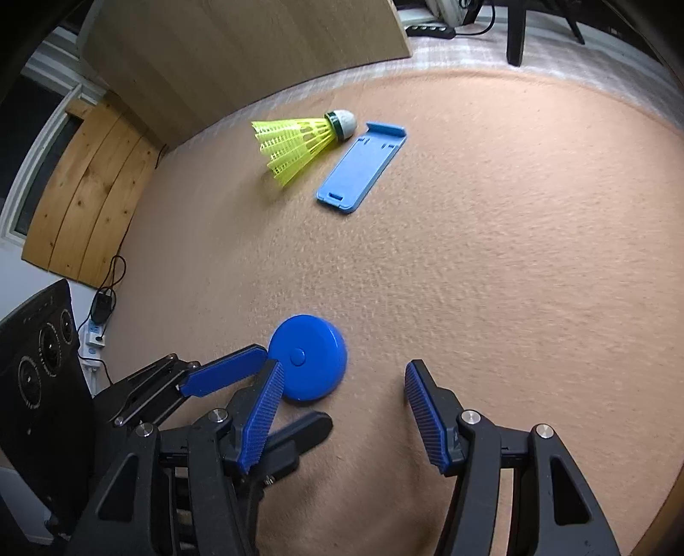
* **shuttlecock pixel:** <299, 143>
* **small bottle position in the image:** no small bottle visible
